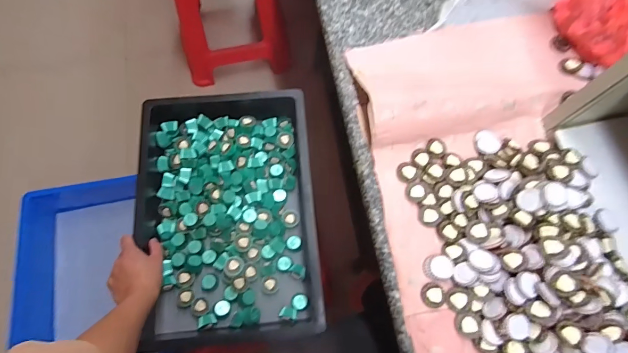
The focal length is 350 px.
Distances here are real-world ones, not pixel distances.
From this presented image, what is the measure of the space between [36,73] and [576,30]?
5.906 feet

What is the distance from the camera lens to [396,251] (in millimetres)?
449

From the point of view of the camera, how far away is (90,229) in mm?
1195

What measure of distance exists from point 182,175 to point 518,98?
578 millimetres

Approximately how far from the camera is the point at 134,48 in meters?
1.435

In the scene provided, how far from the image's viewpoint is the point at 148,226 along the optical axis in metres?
0.638

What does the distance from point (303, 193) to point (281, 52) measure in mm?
780

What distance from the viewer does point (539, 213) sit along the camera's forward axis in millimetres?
432

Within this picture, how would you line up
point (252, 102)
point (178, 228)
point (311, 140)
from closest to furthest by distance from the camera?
1. point (178, 228)
2. point (252, 102)
3. point (311, 140)

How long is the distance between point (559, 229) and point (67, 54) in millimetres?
1763

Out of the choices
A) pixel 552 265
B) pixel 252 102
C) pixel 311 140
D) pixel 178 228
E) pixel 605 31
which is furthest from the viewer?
pixel 311 140

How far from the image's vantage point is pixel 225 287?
0.637 m

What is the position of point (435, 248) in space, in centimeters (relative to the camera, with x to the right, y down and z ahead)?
(15.1, 9.0, 44.9)

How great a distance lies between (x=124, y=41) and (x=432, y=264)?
1.493 metres

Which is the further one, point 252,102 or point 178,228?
point 252,102

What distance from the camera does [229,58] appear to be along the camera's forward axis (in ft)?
4.177

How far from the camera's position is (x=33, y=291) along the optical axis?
97.9cm

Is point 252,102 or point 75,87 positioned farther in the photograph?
point 75,87

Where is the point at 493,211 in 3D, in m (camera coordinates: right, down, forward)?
(0.220, 0.043, 0.446)

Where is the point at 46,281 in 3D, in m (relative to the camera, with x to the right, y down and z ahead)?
(-0.811, 0.319, 1.037)

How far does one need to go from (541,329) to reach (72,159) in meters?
1.719

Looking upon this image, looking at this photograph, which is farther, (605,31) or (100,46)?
(100,46)

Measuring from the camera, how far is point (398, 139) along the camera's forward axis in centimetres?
48.6
